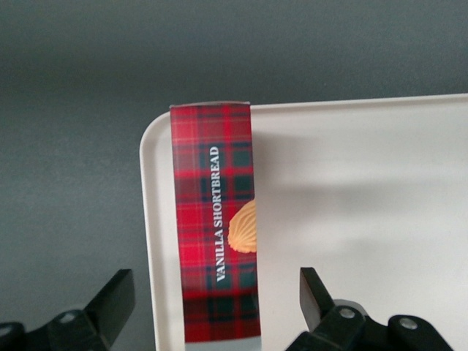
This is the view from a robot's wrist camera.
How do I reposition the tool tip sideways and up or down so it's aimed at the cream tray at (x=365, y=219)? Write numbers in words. Right: thirteen centimetres; up: zero centimetres.
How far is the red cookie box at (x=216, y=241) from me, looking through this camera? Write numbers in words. Thirteen centimetres.
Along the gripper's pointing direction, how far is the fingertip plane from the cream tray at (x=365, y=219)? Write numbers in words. Eight centimetres.
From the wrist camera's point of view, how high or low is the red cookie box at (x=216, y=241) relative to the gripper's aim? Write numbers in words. Up: three centimetres.
